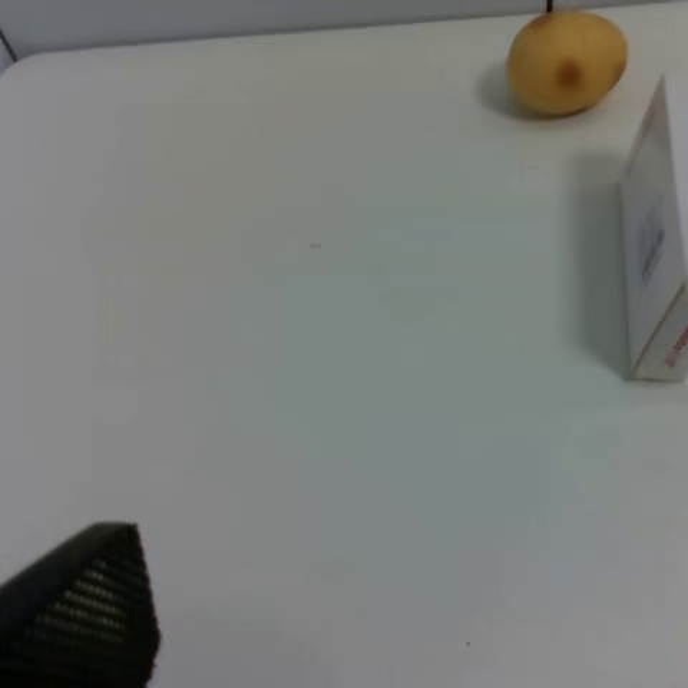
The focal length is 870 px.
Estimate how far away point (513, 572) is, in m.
0.333
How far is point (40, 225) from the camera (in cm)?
46.9
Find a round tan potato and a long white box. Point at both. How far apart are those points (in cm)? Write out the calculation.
Round tan potato: pixel (569, 60), depth ~ 46.2 cm
Long white box: pixel (667, 237), depth ~ 35.7 cm
Difference in the image plane ~ 10.8 cm
Depth difference = 46.2 - 35.7 = 10.5 cm
Straight-line distance = sqrt(difference in the image plane**2 + depth difference**2) = sqrt(10.8**2 + 10.5**2) = 15.1 cm
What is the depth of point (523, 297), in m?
0.422
